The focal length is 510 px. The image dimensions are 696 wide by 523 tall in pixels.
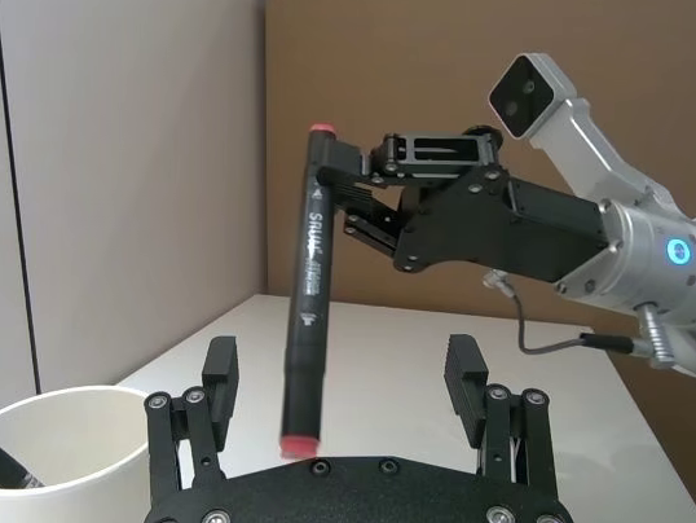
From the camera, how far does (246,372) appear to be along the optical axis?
22.15 inches

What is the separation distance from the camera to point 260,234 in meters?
0.875

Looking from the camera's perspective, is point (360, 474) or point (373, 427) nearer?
point (360, 474)

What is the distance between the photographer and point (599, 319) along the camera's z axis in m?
0.734

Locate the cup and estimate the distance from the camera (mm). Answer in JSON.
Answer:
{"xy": [56, 465], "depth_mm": 262}

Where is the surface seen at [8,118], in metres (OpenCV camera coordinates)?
(-0.264, -0.111, 0.378)

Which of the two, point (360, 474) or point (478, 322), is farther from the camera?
point (478, 322)

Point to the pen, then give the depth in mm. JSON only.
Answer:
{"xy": [307, 298], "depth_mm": 193}

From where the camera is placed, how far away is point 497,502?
0.390ft

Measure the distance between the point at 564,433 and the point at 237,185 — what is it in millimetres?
543

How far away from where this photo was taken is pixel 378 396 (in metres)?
0.519

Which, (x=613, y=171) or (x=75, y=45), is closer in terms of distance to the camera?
(x=613, y=171)

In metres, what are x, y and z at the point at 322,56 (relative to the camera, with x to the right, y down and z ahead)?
(-0.038, -0.307, 0.752)

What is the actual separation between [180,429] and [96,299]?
15.38 inches

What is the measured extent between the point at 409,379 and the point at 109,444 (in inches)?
13.78

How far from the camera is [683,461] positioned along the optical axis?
726 millimetres

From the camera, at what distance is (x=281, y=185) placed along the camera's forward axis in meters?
0.825

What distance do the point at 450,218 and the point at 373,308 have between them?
580mm

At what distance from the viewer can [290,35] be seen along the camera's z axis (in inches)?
29.86
